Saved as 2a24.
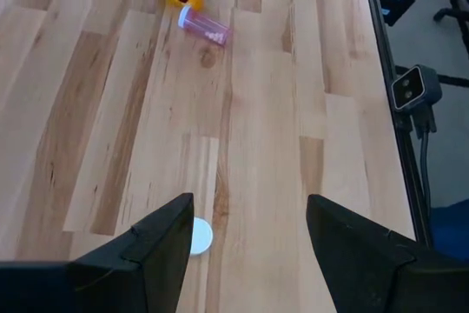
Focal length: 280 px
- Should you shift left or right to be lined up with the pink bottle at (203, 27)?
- left
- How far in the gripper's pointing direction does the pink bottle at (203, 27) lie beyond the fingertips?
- 30.3 centimeters
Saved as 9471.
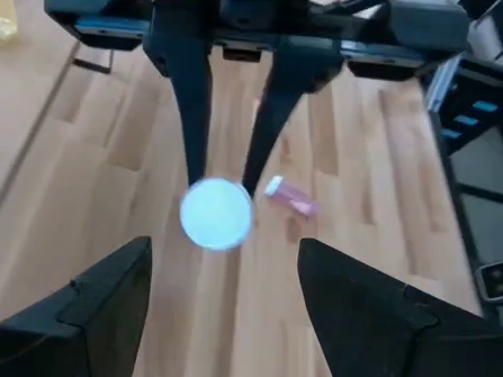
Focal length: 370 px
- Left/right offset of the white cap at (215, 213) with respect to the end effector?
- left 0.4 centimeters
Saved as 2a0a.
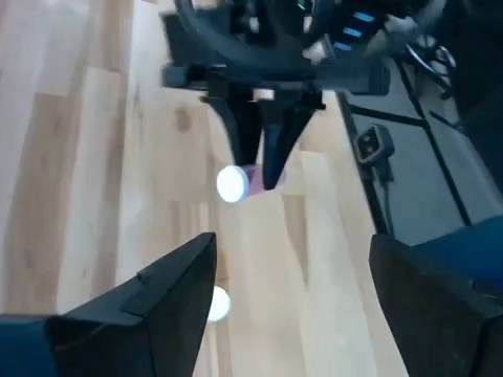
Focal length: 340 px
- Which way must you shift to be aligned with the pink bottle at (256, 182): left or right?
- left
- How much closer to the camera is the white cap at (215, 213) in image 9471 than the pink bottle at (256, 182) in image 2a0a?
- 14.8 centimeters
